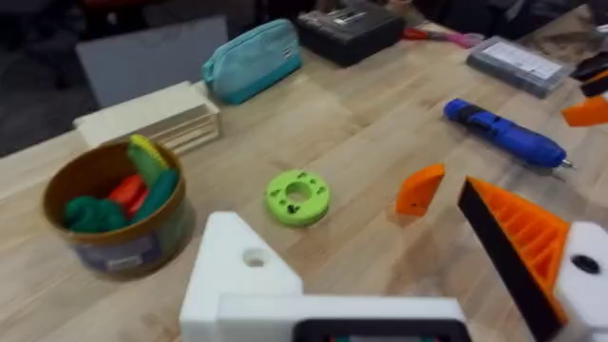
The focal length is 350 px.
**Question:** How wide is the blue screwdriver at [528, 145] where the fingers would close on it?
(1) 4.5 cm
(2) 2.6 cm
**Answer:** 1

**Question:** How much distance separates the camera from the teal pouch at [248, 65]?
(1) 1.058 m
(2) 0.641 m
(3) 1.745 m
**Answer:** 2

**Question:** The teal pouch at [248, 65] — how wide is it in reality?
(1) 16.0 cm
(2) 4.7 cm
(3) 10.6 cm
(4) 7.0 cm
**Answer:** 3

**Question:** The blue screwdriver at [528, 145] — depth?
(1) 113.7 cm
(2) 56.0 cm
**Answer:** 2

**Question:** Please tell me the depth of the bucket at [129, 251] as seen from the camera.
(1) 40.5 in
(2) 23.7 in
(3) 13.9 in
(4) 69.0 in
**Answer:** 3

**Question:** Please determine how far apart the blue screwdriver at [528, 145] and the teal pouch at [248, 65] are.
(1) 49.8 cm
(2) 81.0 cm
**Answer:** 1

